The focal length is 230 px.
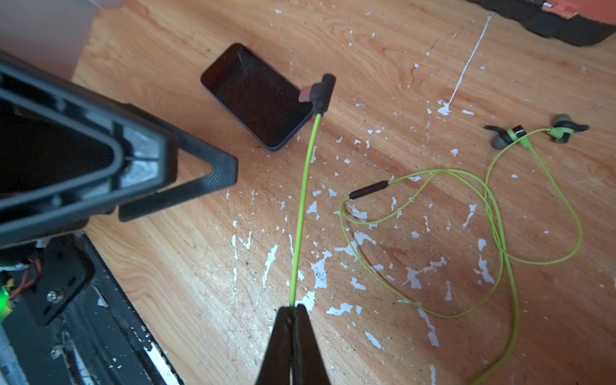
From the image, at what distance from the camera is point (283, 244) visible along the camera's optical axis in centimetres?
23.0

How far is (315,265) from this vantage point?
22.1cm

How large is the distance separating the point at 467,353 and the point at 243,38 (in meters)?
0.399

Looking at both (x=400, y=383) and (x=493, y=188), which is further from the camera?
(x=493, y=188)

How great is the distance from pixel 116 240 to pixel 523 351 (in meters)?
0.388

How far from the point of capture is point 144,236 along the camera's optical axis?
0.252 m

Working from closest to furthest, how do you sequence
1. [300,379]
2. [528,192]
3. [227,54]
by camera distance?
1. [300,379]
2. [528,192]
3. [227,54]

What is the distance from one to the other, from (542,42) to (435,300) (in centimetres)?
27.0

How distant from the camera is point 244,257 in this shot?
0.759 ft

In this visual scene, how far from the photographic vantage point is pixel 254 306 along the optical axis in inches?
8.57

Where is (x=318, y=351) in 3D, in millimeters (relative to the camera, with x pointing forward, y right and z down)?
(73, 3, 45)

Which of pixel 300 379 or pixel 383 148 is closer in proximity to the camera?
pixel 300 379

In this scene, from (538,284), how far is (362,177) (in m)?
0.155

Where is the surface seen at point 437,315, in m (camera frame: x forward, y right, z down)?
(0.198, 0.104, 0.092)

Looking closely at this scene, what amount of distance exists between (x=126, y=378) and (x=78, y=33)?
0.268 metres

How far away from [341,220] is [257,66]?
0.682ft

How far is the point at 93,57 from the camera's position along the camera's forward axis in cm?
34.6

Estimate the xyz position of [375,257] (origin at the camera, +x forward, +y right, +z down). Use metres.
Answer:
(0.216, 0.060, 0.054)

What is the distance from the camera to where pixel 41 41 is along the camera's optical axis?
0.094 m

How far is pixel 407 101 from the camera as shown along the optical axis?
0.831ft

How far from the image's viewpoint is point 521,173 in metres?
0.220

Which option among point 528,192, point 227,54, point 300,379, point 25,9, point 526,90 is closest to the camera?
point 300,379

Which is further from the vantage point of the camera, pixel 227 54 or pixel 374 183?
pixel 227 54
